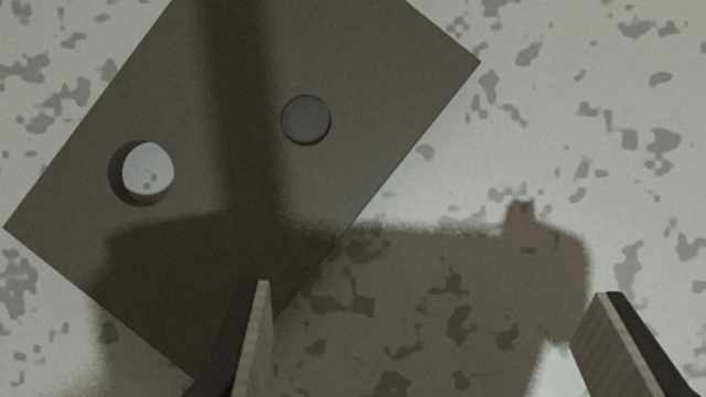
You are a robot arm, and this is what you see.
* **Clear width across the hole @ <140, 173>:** 20 mm
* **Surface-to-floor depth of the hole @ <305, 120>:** 4 mm
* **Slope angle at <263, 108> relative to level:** 0 degrees
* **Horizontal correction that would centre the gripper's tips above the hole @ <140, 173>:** 85 mm
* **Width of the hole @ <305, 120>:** 15 mm
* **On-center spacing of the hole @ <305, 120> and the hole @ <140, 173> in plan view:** 50 mm
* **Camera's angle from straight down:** 3 degrees
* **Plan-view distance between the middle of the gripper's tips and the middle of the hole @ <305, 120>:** 56 mm
